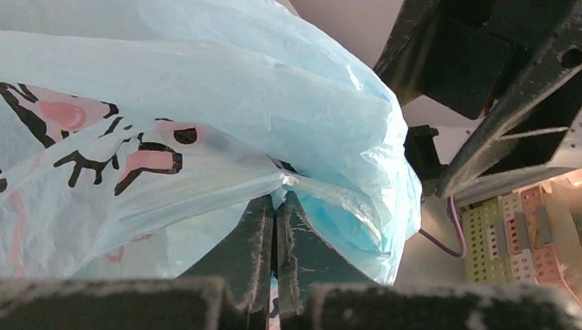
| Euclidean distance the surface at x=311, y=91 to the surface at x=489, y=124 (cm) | 9.6 |
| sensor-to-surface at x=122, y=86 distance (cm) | 15.5 |
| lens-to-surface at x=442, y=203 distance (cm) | 87.6 |
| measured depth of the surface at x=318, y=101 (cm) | 14.6 |
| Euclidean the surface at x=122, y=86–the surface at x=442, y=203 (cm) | 80.5 |
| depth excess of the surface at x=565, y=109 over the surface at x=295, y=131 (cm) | 6.2 |
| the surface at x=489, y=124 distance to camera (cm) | 19.9 |
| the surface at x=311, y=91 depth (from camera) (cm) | 14.5 |
